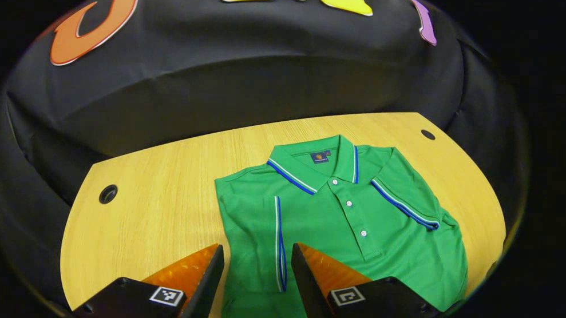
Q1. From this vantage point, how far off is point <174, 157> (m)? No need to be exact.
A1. 0.33 meters

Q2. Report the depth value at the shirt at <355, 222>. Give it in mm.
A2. 216 millimeters

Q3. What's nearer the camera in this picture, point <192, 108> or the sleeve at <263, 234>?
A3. the sleeve at <263, 234>

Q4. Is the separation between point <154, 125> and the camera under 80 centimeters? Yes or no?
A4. yes

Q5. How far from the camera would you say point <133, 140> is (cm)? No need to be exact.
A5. 33 centimeters

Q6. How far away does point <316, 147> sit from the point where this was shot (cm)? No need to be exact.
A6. 34 centimeters

